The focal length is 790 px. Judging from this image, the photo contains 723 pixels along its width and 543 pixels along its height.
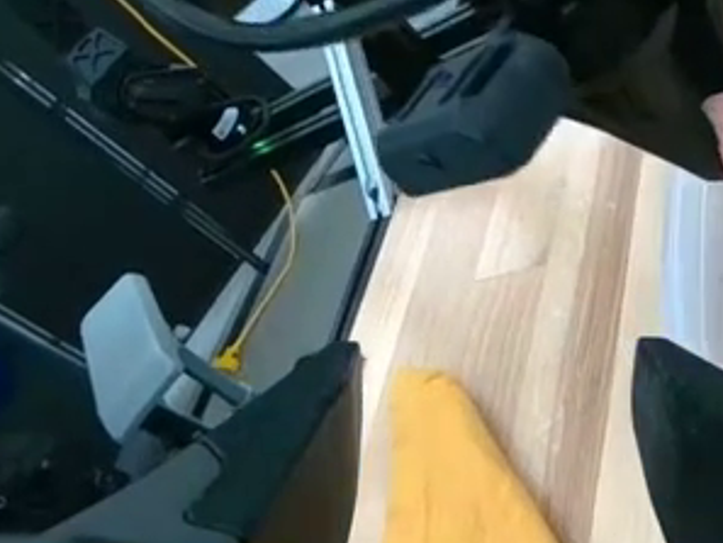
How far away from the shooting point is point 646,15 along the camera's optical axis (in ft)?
0.71

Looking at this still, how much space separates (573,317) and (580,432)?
5.9 cm

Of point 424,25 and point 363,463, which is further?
point 424,25

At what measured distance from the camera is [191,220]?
2.48 metres

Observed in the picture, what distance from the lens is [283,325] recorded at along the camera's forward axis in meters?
2.23

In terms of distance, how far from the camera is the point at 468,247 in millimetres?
446

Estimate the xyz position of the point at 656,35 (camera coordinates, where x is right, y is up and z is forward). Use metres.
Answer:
(0.085, 0.068, 0.217)

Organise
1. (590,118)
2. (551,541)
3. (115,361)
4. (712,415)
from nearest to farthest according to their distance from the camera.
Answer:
(712,415) < (590,118) < (551,541) < (115,361)

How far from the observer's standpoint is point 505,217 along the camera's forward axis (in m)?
0.44

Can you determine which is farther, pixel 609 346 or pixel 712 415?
pixel 609 346

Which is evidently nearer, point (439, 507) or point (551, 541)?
point (551, 541)

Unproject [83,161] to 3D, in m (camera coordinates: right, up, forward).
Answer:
(-0.786, 0.314, 2.291)

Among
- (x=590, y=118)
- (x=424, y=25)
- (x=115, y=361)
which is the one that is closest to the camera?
(x=590, y=118)

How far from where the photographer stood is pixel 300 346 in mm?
2100

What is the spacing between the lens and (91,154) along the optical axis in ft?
7.56

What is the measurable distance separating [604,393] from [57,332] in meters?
2.15

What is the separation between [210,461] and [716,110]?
227 mm

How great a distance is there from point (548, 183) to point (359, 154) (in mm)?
152

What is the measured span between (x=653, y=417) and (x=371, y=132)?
447mm

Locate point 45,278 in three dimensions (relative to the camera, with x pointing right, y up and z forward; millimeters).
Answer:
(-867, -18, 2234)

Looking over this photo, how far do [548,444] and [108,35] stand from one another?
1.693 feet

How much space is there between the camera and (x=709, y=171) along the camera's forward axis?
253 millimetres

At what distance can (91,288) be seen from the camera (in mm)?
2310
